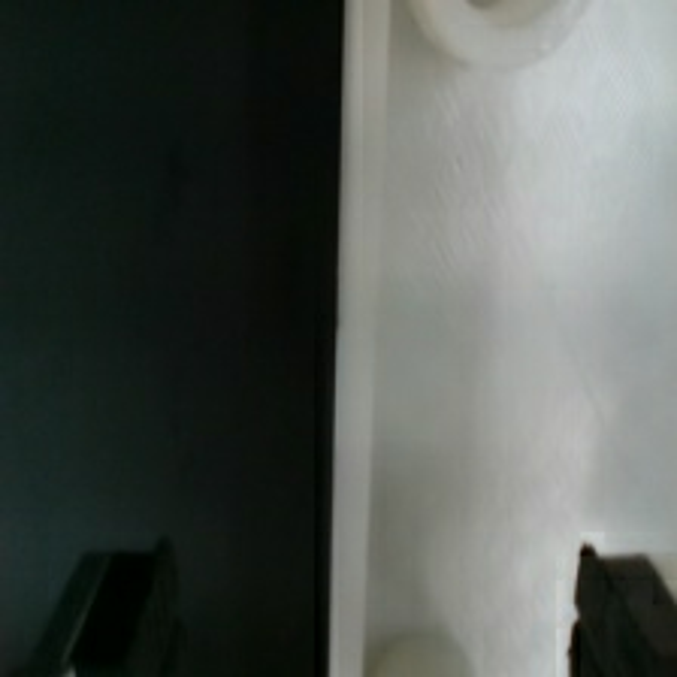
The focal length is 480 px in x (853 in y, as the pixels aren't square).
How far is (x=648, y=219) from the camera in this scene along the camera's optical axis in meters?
0.112

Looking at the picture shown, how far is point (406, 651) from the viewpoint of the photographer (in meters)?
0.130

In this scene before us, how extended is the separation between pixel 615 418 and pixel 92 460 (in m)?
0.133

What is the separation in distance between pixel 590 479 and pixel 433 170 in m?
0.062

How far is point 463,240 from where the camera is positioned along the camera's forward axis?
11.2 cm

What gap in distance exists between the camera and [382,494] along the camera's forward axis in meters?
0.124

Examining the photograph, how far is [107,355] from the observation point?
0.385ft

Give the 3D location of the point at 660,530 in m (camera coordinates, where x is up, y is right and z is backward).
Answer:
(-0.029, 0.084, -0.127)

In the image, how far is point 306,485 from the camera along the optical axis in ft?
0.406

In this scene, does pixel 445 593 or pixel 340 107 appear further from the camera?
pixel 445 593

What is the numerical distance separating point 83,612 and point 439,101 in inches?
3.44

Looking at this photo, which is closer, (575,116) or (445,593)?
(575,116)

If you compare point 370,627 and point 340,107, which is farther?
point 370,627

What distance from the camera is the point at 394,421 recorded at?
0.394 ft

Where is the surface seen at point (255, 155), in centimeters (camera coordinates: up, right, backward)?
(2.3, -2.0, -10.9)

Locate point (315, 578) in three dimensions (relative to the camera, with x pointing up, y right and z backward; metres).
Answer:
(-0.037, -0.007, -0.129)

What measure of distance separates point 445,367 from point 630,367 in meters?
0.046

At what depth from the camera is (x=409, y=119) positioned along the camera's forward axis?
0.352ft

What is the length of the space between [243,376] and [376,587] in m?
0.048

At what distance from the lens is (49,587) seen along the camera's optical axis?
0.423 ft

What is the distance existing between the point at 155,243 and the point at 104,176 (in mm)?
14
